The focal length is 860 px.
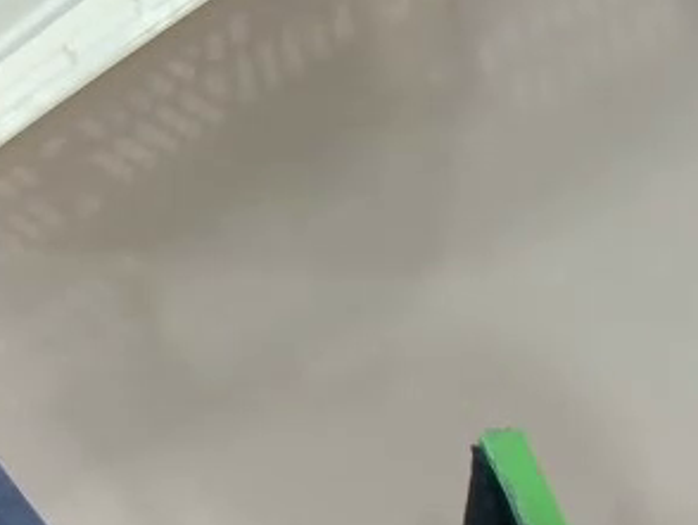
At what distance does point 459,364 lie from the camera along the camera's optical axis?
0.37 meters

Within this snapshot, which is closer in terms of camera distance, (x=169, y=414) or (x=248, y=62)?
(x=248, y=62)

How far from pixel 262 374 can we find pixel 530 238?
12.9 centimetres

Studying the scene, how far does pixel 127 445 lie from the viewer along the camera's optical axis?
1.264 ft

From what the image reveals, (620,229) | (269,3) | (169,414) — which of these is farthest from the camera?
(169,414)

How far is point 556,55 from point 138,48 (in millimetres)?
169

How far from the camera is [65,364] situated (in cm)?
37.5

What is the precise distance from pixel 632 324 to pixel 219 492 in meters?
0.20

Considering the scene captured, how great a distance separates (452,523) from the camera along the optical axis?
39.2cm

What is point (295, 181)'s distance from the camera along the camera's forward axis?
35.0cm

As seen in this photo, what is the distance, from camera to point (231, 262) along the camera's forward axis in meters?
0.36

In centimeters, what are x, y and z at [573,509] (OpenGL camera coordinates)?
(10.8, -11.6, -38.8)

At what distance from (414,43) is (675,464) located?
227 mm

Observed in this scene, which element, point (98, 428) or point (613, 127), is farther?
point (98, 428)

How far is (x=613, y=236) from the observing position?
1.155ft

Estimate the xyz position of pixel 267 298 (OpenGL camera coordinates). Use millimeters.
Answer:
(-34, -15, -364)

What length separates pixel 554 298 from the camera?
1.182 feet

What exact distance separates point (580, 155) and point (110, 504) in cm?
26.9

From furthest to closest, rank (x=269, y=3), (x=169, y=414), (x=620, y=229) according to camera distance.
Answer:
(x=169, y=414) → (x=620, y=229) → (x=269, y=3)

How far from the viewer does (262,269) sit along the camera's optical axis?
14.18 inches

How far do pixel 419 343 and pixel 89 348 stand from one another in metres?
0.15

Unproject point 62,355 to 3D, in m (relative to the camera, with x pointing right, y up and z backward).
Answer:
(-0.129, -0.043, -0.374)
